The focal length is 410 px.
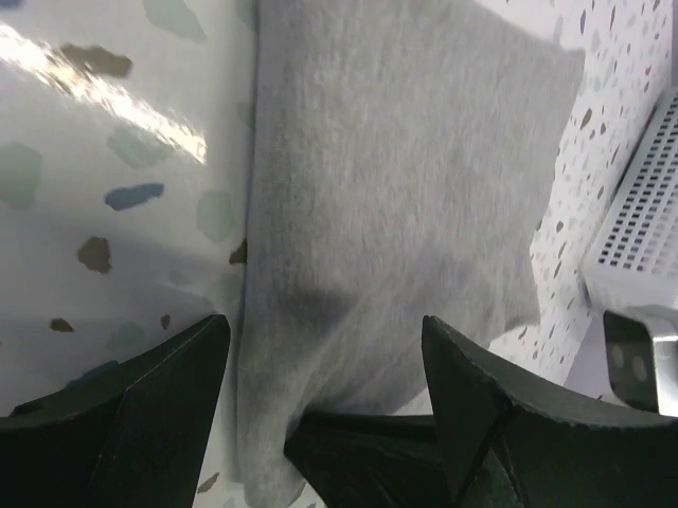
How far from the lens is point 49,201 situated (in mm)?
103

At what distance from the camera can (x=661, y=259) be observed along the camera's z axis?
430mm

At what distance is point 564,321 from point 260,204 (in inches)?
19.89

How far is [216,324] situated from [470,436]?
86mm

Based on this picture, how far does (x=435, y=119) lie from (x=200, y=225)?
5.12 inches

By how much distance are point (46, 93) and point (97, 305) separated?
0.188ft

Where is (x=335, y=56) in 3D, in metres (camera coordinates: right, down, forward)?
(-0.004, -0.075, 0.153)

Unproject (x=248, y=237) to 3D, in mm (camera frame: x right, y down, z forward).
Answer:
(-35, -7, 149)

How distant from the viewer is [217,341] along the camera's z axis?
0.138 m

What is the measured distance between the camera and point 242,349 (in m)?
0.161

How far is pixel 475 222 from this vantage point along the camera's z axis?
263 millimetres

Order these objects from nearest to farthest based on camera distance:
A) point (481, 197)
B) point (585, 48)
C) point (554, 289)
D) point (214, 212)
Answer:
1. point (214, 212)
2. point (481, 197)
3. point (585, 48)
4. point (554, 289)

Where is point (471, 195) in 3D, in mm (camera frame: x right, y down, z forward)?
(77, -38, 252)

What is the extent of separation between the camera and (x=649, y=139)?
19.91 inches

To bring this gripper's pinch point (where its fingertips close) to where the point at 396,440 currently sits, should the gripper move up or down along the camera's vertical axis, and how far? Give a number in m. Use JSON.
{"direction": "down", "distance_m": 0.054}

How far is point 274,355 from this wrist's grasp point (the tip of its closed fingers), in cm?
3.4

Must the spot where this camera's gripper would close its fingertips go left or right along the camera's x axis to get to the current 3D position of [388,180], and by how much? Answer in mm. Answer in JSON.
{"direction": "right", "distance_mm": 28}

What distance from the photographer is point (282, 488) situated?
19.3cm

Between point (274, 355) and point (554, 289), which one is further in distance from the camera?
point (554, 289)

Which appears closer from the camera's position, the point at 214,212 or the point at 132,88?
the point at 132,88

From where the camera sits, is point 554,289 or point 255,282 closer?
point 255,282

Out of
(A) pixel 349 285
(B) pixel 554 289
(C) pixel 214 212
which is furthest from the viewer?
(B) pixel 554 289

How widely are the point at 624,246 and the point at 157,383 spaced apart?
52.1cm

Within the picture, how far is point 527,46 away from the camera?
0.248 meters

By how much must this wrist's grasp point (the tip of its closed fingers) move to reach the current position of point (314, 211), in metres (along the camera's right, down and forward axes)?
(-0.004, -0.043, 0.016)

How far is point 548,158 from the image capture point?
1.054 feet

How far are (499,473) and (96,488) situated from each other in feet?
0.237
